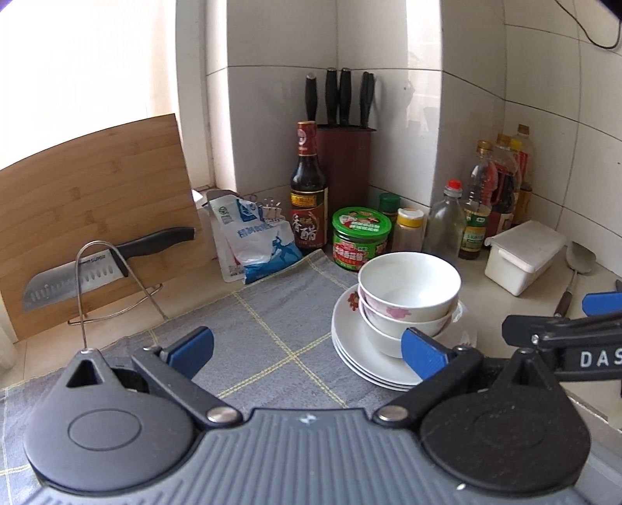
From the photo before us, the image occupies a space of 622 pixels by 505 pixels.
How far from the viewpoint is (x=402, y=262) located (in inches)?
13.02

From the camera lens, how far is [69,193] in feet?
0.989

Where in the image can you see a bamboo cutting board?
(89, 186)

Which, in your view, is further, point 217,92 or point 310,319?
point 217,92

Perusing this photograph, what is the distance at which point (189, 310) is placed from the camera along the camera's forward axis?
1.370 feet

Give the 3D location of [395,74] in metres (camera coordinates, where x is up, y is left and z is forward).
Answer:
(0.338, -0.163, 0.432)

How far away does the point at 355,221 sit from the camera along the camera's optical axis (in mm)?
492

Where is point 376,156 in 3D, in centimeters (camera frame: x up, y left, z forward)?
(21.0, -14.2, 54.7)

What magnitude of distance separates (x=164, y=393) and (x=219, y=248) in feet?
1.421

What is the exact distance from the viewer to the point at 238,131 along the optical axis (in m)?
0.475

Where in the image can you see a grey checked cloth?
[271, 322]

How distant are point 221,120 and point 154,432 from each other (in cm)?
53.5

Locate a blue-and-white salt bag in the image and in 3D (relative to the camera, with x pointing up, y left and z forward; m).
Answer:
(252,237), at (0.038, 0.089, 0.475)

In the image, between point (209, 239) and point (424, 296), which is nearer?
point (424, 296)

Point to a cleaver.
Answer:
(89,267)

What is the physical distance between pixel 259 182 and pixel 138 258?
0.279m

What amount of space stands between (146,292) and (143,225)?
98 millimetres

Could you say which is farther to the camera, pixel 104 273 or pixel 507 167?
pixel 507 167

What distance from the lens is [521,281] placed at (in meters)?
0.400

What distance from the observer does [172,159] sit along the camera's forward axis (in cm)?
38.8

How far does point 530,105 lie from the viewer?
531 mm
